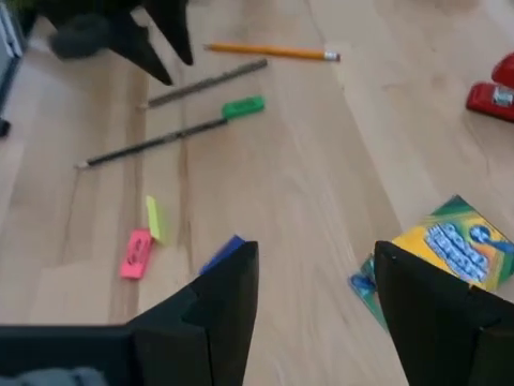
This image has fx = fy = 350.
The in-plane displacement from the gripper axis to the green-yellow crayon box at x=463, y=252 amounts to 12.9 cm to the right and 8.1 cm down.
